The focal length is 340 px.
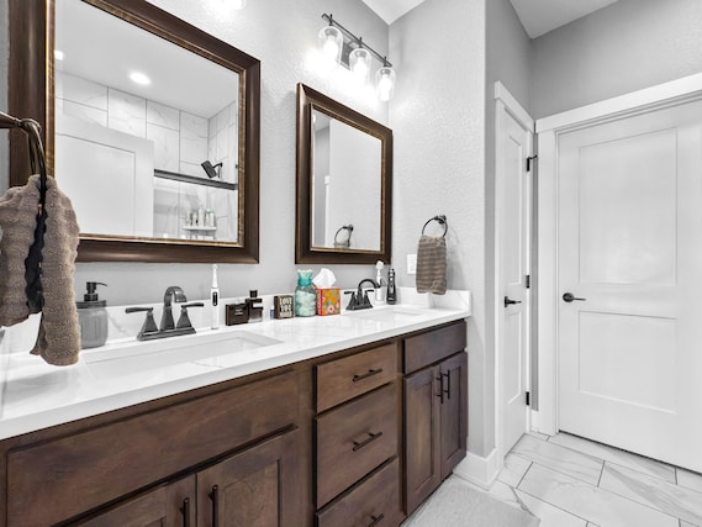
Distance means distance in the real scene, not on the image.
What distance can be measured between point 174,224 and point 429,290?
4.16 ft

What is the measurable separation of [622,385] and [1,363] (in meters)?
2.82

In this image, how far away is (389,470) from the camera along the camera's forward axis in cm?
132

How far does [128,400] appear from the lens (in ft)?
2.28

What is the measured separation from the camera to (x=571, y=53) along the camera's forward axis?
7.28 ft

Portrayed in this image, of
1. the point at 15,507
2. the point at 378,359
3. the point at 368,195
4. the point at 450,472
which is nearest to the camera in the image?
the point at 15,507

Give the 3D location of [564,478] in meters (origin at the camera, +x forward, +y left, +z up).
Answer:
(1.79, -1.17, -1.17)

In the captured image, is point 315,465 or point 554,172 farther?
point 554,172

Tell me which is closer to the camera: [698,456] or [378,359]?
[378,359]

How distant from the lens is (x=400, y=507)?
4.57 feet

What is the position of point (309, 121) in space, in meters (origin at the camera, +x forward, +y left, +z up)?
(1.72, 0.21, 0.72)

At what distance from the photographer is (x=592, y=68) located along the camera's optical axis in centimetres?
213

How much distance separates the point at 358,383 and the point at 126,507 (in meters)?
0.69

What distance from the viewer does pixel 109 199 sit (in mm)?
1163

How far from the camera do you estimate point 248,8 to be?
1.52 meters

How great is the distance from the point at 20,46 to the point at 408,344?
62.6 inches

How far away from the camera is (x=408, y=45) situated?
2160 millimetres

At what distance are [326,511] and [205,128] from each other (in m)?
1.45

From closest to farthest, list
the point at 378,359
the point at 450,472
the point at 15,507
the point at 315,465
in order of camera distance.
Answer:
the point at 15,507
the point at 315,465
the point at 378,359
the point at 450,472

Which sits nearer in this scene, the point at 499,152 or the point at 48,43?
the point at 48,43

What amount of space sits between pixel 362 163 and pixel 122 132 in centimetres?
122

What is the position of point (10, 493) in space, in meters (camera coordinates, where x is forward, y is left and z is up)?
(0.59, 0.57, -0.38)

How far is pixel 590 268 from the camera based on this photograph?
2.15 m
